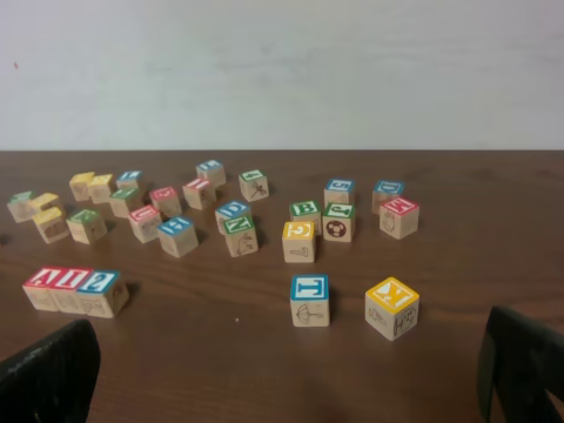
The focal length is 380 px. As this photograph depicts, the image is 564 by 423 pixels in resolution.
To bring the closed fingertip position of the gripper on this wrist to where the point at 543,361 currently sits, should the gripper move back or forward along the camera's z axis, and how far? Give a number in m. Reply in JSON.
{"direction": "back", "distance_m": 0.021}

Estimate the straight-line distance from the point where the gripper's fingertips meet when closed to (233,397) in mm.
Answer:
200

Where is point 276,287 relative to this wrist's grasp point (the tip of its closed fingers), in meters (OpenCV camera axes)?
(-0.005, 0.037, 0.265)

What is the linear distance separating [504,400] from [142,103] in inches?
27.19

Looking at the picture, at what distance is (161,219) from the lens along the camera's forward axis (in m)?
0.444

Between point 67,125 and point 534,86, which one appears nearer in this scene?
point 534,86

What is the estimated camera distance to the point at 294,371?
281 millimetres

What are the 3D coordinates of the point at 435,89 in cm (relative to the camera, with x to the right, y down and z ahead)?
(21.9, -17.3, 54.1)

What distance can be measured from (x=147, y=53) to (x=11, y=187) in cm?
31.8

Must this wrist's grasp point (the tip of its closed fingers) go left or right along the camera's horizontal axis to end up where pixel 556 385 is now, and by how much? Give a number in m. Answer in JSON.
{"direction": "right", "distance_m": 0.052}

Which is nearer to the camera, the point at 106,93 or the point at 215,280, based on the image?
the point at 215,280

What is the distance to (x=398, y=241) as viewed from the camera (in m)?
0.400

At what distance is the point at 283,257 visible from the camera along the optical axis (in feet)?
1.295

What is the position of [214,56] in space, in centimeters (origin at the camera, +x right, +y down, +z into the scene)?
(-10.5, -24.1, 59.2)

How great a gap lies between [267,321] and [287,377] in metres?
0.058

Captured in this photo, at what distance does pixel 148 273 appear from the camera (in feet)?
1.301

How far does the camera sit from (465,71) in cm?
52.0

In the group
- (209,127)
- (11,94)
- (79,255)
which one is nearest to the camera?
(79,255)

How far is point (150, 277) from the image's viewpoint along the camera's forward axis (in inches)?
15.38

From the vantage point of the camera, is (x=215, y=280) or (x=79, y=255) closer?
(x=215, y=280)

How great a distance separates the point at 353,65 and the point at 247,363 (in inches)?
17.23

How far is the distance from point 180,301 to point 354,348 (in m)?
0.164

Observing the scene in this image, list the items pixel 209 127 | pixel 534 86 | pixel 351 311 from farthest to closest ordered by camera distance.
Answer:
pixel 209 127
pixel 534 86
pixel 351 311

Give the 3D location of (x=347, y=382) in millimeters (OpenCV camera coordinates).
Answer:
(46, 121, 269)

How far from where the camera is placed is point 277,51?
56.5 cm

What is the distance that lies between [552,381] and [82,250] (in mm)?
468

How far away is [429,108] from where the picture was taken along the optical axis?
0.556 m
